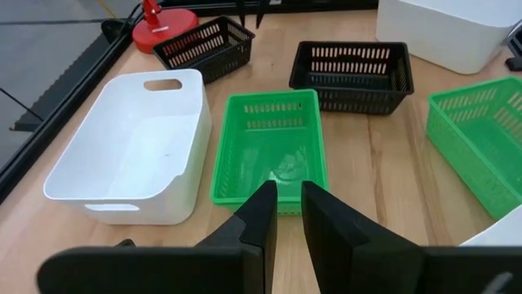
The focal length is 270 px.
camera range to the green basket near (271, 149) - 14.3 inches
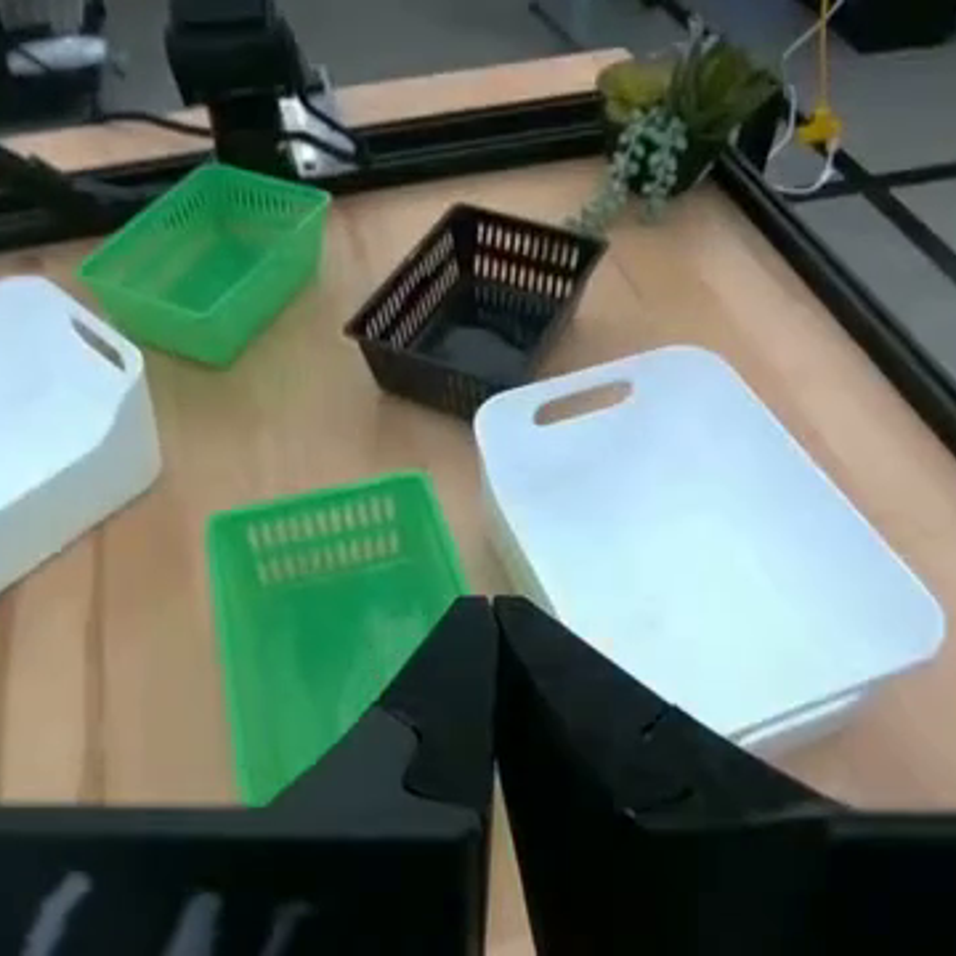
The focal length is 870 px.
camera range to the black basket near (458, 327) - 22.7 inches
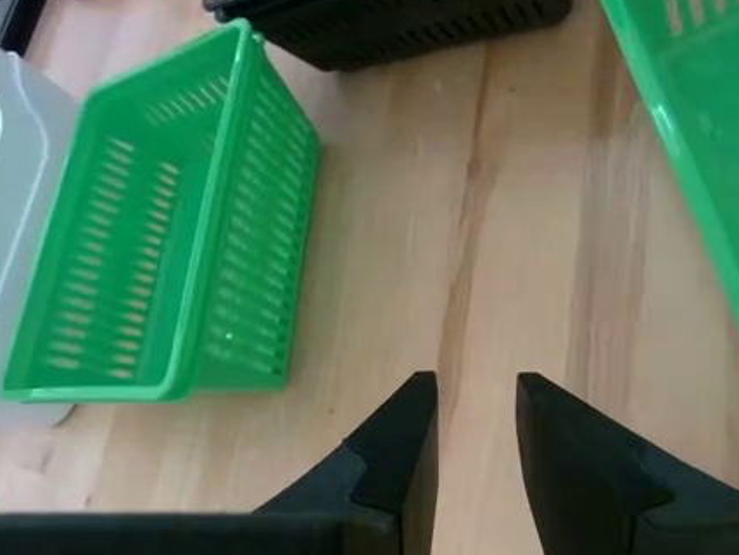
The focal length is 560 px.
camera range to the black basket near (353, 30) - 9.5 inches
